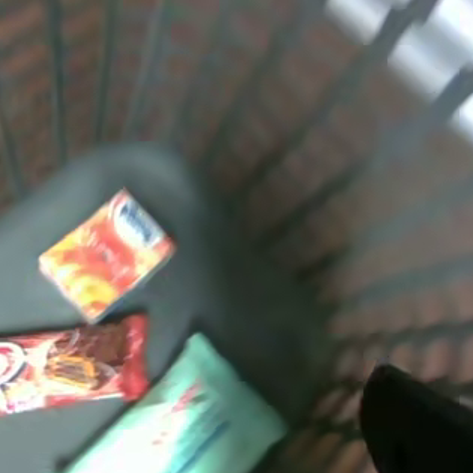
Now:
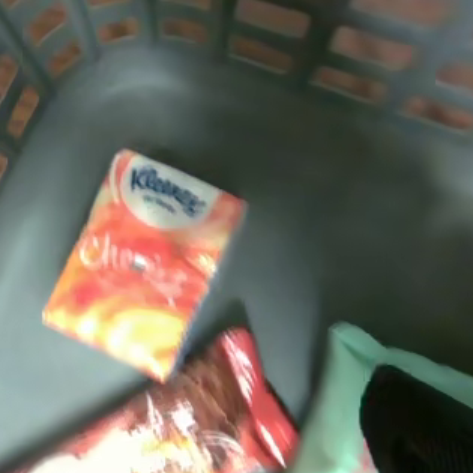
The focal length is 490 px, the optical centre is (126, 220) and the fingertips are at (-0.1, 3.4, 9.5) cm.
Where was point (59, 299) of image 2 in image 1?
[53, 253]
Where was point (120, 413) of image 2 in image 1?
[56, 334]
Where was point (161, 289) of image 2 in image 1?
[112, 272]
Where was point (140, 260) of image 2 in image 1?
[108, 252]
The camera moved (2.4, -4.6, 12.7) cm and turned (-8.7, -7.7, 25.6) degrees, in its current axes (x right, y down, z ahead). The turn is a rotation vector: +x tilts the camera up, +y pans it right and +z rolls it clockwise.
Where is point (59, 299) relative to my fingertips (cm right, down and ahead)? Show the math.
Same point in image 1: (53, 253)
Lens distortion: small
Without the rotation = (53, 253) rotated by (8.7, 7.7, -25.6) degrees = (122, 194)
Disparity in y = 194 - 299 = -105 px
Pixels from centre = 194 - 220 = -26 px
Depth = (focal length × move down - pixels from centre × move ahead) / disparity = (490 × (-4.6) - (-26) × 12.7) / (-105) = (-2254 - (-330.2)) / (-105) = -1923.8 / (-105) = 18.3 cm
Right of the camera = (x - centre x) × depth / focal length = (59 - 126) × 18.3 / 490 = -2.5 cm
Down from the camera = (y - centre y) × depth / focal length = (299 - 220) × 18.3 / 490 = 3.0 cm
From the fingertips = (right, down, depth) - fingertips = (-2.5, 3.0, 18.3) - (-0.1, 3.4, 9.5) = (-2.4, -0.4, 8.8) cm
Between the fingers? no
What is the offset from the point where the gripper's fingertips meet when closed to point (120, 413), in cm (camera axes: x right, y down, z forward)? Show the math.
Same point in image 1: (56, 334)
Lens distortion: small
Without the rotation = (56, 334) rotated by (8.7, 7.7, -25.6) degrees = (159, 264)
Disparity in y = 264 - 413 = -149 px
Pixels from centre = 264 - 220 = 44 px
Depth = (focal length × move down - pixels from centre × move ahead) / disparity = (490 × (-4.6) - 44 × 12.7) / (-149) = (-2254 - 558.8) / (-149) = -2812.8 / (-149) = 18.9 cm
Right of the camera = (x - centre x) × depth / focal length = (120 - 126) × 18.9 / 490 = -0.2 cm
Down from the camera = (y - centre y) × depth / focal length = (413 - 220) × 18.9 / 490 = 7.4 cm
From the fingertips = (right, down, depth) - fingertips = (-0.2, 7.4, 18.9) - (-0.1, 3.4, 9.5) = (-0.1, 4.0, 9.4) cm
Between the fingers? no
